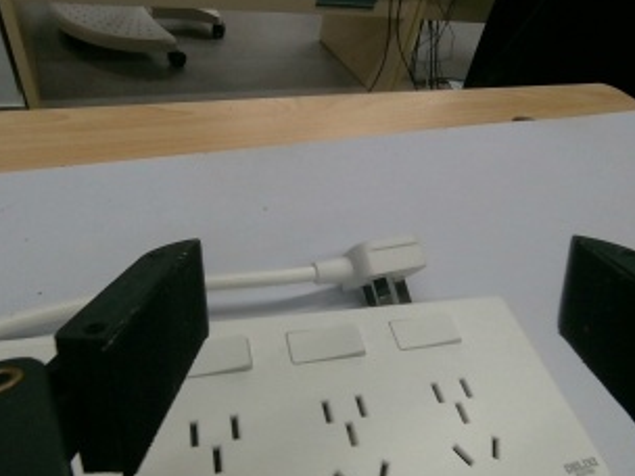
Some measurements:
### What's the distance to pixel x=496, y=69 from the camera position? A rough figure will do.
Its depth is about 1428 millimeters.

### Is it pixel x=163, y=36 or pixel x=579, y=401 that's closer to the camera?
pixel x=579, y=401

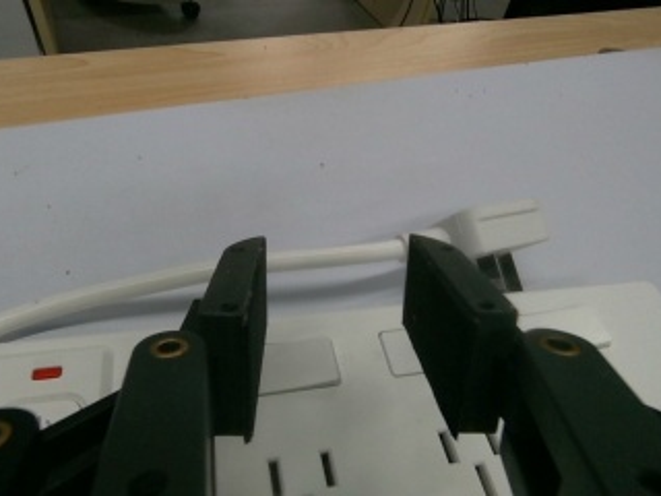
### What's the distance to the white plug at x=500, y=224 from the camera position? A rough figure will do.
Its depth is about 160 millimeters.

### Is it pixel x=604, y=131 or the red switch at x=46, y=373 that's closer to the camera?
the red switch at x=46, y=373

